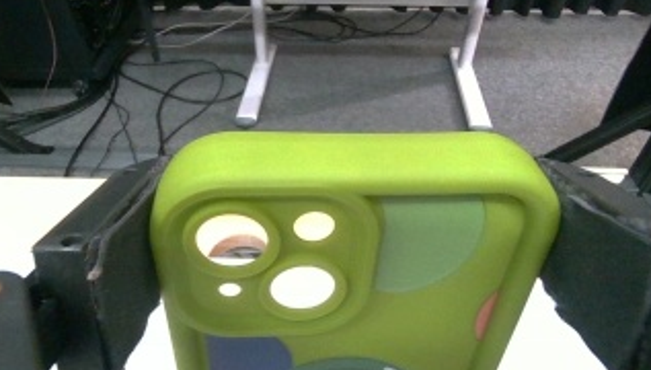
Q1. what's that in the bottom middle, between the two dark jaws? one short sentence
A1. It's a phone case with camera cutouts.

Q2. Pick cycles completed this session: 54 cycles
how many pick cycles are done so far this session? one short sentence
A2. 54 pick cycles are done so far this session.

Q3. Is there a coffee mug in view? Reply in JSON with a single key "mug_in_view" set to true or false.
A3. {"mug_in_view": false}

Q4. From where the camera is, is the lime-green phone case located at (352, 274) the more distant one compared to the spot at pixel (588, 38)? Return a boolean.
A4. false

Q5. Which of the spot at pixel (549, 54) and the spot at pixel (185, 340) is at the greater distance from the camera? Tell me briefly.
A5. The more distant is the spot at pixel (549, 54).

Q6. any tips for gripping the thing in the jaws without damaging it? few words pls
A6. Grip gently by the side edges.

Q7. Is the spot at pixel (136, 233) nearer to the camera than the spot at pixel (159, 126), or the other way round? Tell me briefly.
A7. That would be the spot at pixel (136, 233).

